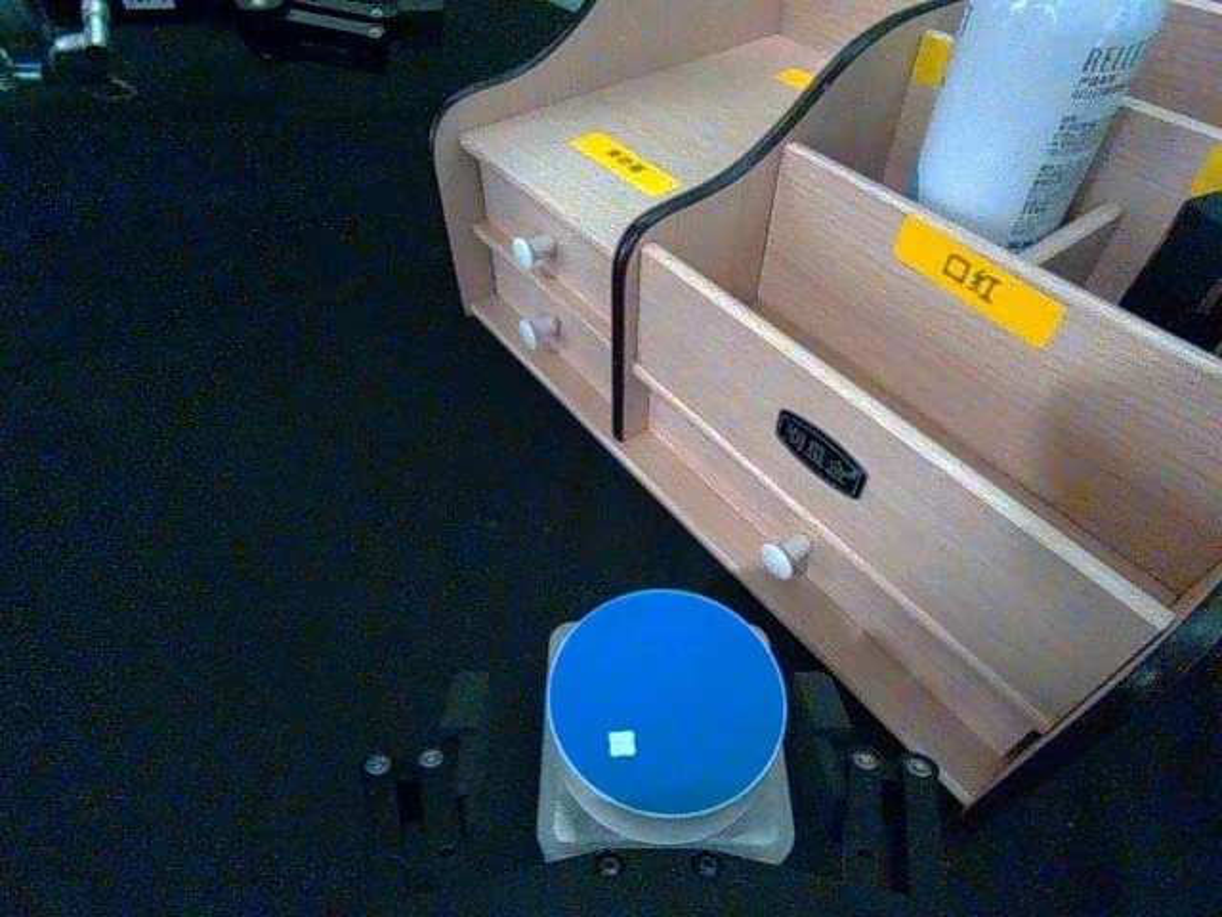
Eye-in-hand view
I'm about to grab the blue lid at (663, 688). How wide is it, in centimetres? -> Somewhere near 5.3 centimetres.
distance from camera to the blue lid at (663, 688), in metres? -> I'd say 0.169 metres.
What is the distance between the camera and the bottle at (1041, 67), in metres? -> It's roughly 0.179 metres from the lens.
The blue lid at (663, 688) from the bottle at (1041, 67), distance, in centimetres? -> Roughly 17.3 centimetres in a straight line.
